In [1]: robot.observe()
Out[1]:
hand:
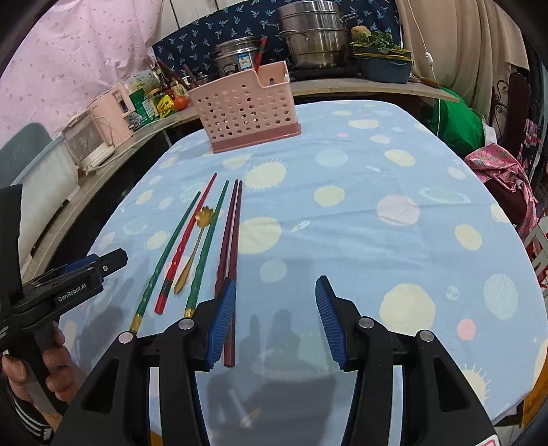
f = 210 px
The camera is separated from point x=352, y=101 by 47.8 centimeters.
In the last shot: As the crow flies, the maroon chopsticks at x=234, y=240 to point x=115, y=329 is 18.3 centimeters.
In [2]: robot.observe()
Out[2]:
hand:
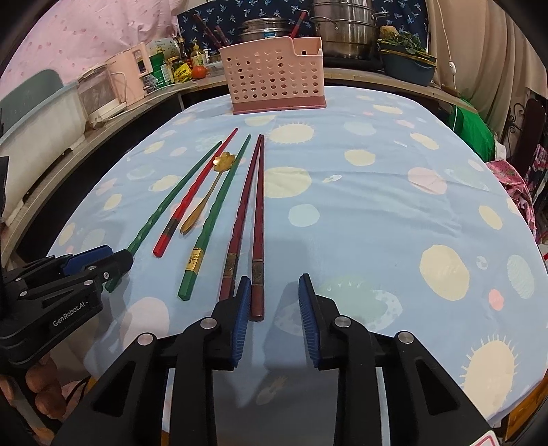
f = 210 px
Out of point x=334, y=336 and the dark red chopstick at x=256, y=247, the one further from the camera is the dark red chopstick at x=256, y=247.
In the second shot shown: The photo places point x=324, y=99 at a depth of 33.6 centimeters.
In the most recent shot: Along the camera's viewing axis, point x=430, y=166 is 19.1 centimeters out.
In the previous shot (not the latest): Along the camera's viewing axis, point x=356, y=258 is 17.3 centimeters out.
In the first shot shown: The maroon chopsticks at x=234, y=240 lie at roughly 22.1 centimeters from the camera.
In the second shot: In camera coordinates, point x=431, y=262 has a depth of 12.1 centimeters.
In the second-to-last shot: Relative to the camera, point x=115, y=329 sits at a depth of 17.4 centimeters.
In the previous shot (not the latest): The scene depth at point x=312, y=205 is 22.9 centimeters.
